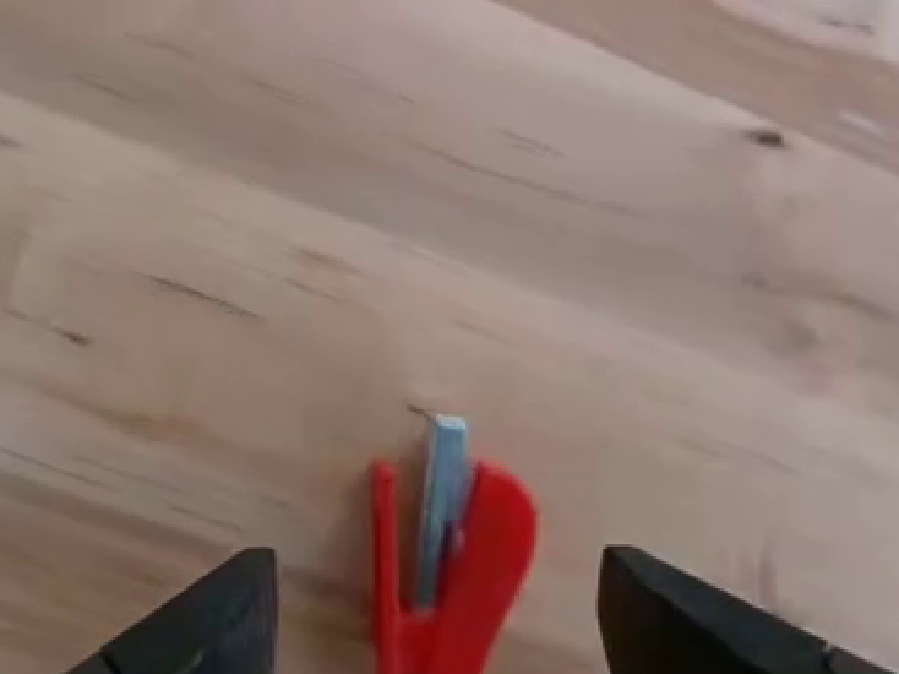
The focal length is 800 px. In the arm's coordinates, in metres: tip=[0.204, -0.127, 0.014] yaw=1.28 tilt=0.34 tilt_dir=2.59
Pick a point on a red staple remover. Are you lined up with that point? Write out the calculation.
Red staple remover: pixel (434, 640)
Spot straight below the gripper: (427, 549)
Error right in the image: about 0.001 m
Error up in the image: about -0.014 m
Image right, in the arm's axes = (cos(yaw), sin(yaw)) = (cos(1.28), sin(1.28)) = (0.287, 0.958)
Image up, in the arm's axes = (-sin(yaw), cos(yaw)) = (-0.958, 0.287)
Move = error right * image right + error up * image up = 0.001 * (0.287, 0.958) + (-0.014) * (-0.958, 0.287) = (0.014, -0.003) m
New position = tip + move = (0.204, -0.127) + (0.014, -0.003) = (0.218, -0.130) m
Distance to move = sqrt(0.014^2 + (-0.003)^2) = 0.014 m
Lined up (within 0.02 m)? 0.014 < 0.02, so yes
